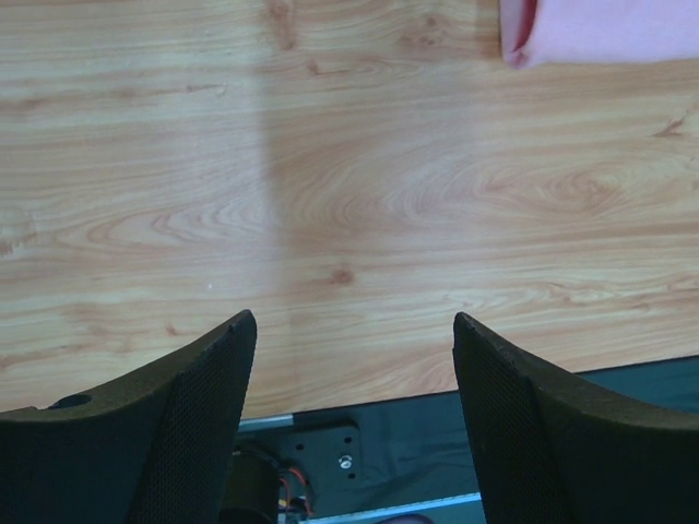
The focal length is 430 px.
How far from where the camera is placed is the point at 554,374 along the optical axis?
0.300 ft

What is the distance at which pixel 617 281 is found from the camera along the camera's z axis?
345mm

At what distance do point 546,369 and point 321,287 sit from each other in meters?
0.23

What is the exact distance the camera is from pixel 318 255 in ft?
1.00

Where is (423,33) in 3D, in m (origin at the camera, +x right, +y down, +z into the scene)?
(0.041, -0.144, 0.263)

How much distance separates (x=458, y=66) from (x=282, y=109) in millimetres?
116

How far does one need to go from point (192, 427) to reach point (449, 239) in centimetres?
25.2

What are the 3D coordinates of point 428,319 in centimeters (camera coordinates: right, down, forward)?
(5.6, 4.3, 33.5)

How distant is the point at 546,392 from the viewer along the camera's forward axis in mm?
80

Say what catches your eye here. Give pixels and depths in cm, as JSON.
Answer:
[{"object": "bare wood table", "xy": [328, 198], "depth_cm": 29.2}]

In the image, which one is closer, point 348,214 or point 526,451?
point 526,451

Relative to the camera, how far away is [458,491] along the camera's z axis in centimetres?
39.8

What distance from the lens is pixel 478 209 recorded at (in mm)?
308

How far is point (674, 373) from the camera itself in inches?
15.22

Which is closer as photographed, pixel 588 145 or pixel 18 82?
pixel 18 82

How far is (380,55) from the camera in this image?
0.27m

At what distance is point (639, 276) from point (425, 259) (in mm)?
184

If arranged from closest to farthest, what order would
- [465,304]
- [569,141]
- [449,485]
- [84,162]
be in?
[84,162] < [569,141] < [465,304] < [449,485]
